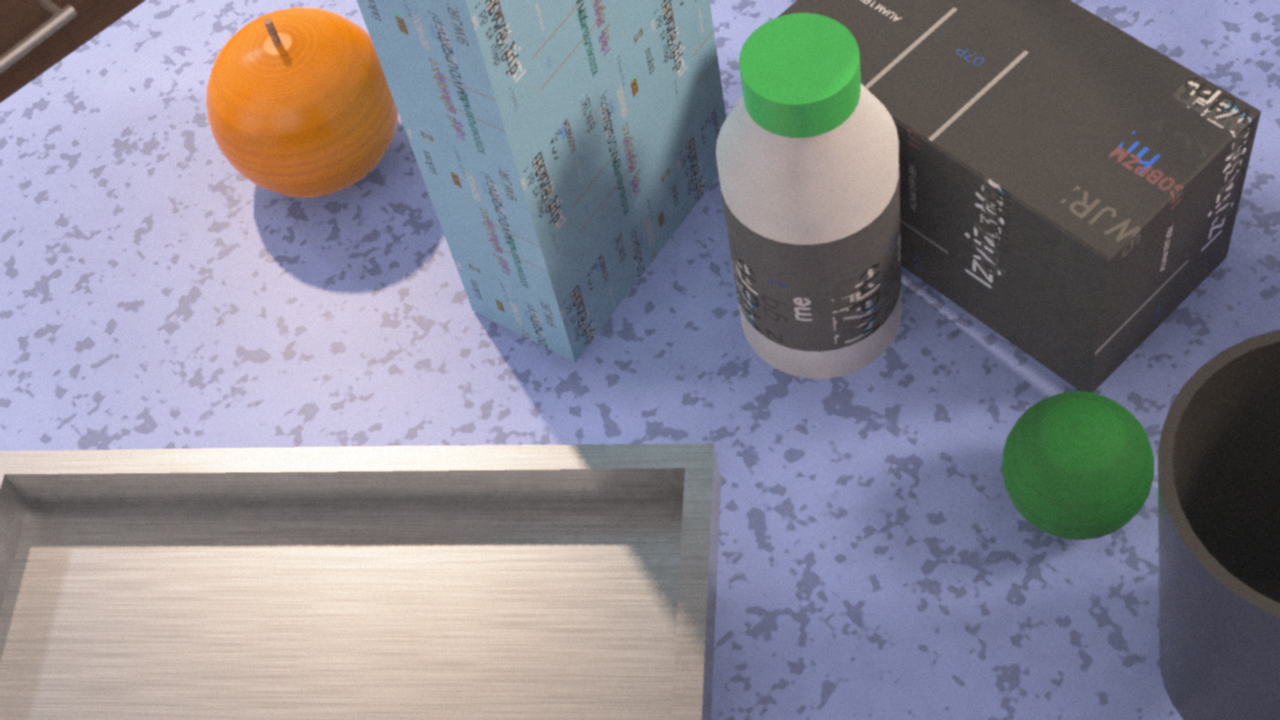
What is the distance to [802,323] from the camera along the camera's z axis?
1.691ft

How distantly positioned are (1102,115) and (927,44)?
2.11 inches

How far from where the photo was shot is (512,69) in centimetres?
45.1

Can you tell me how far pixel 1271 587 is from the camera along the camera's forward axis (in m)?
0.48

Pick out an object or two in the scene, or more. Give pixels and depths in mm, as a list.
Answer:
- ball (1078,465): 472 mm

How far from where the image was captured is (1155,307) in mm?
520

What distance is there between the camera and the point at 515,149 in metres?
0.47

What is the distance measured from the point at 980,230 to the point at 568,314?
0.395 feet

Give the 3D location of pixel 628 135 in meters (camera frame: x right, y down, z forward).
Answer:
(-0.003, -0.064, 0.519)

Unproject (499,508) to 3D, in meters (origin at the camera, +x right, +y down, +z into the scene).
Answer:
(-0.040, 0.043, 0.527)

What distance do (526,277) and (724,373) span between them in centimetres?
6.7

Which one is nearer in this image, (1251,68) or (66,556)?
(66,556)

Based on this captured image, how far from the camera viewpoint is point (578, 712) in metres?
0.49

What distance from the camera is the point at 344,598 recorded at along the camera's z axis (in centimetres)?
51.8

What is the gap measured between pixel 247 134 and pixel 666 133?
5.14 inches

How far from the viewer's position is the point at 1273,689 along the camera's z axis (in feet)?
1.35

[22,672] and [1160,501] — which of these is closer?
[1160,501]

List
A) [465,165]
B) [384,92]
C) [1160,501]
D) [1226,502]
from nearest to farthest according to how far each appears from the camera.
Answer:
[1160,501] → [1226,502] → [465,165] → [384,92]
